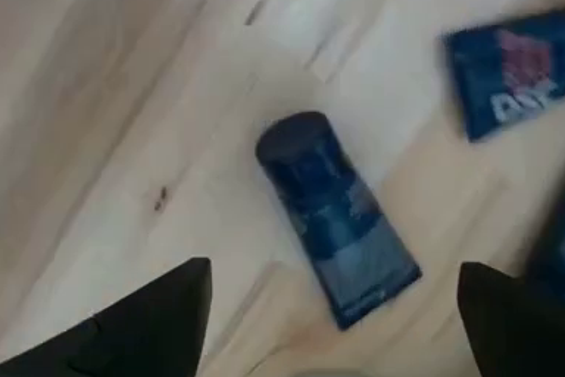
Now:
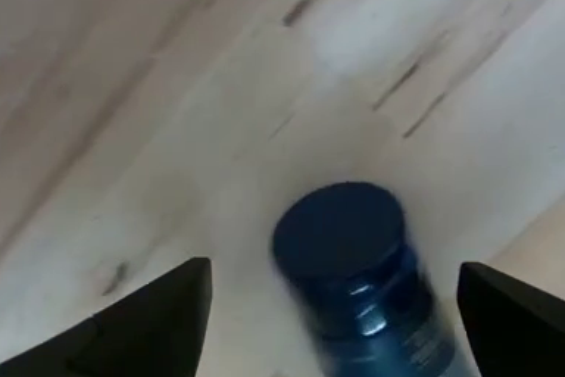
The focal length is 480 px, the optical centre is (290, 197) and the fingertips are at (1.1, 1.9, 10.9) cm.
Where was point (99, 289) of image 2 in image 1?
[152, 206]
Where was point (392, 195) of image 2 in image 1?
[325, 116]
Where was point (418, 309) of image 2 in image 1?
[349, 182]
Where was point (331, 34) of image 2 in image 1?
[274, 27]
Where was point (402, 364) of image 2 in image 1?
[345, 220]
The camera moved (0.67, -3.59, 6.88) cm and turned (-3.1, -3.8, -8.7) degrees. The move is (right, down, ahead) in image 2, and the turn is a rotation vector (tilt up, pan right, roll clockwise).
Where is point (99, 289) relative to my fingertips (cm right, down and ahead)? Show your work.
Match in image 1: (152, 206)
Lens distortion: small
With the camera's turn undone = (152, 206) rotated by (3.1, 3.8, 8.7) degrees = (188, 162)
Shift in y = 162 - 289 = -127 px
Pixels from centre = 162 - 197 = -35 px
Depth = (focal length × move down - pixels from centre × move ahead) / shift = (480 × (-3.59) - (-35) × 6.88) / (-127) = (-1723.2 - (-240.8)) / (-127) = -1482.4 / (-127) = 11.7 cm
Right of the camera = (x - centre x) × depth / focal length = (99 - 290) × 11.7 / 480 = -4.7 cm
Down from the camera = (y - centre y) × depth / focal length = (289 - 197) × 11.7 / 480 = 2.2 cm
Offset = (right, down, depth) - fingertips = (-4.7, 2.2, 11.7) - (1.1, 1.9, 10.9) = (-5.8, 0.3, 0.8) cm
Would closing now pinch that exact spot? no
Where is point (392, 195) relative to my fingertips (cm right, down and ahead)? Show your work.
Match in image 1: (325, 116)
Lens distortion: small
With the camera's turn undone = (325, 116) rotated by (3.1, 3.8, 8.7) degrees = (372, 97)
Shift in y = 97 - 195 = -98 px
Pixels from centre = 97 - 197 = -100 px
Depth = (focal length × move down - pixels from centre × move ahead) / shift = (480 × (-3.59) - (-100) × 6.88) / (-98) = (-1723.2 - (-688)) / (-98) = -1035.2 / (-98) = 10.6 cm
Right of the camera = (x - centre x) × depth / focal length = (392 - 290) × 10.6 / 480 = 2.3 cm
Down from the camera = (y - centre y) × depth / focal length = (195 - 197) × 10.6 / 480 = 0.0 cm
Offset = (right, down, depth) - fingertips = (2.3, 0.0, 10.6) - (1.1, 1.9, 10.9) = (1.2, -1.9, -0.3) cm
Would closing now pinch that exact spot? no
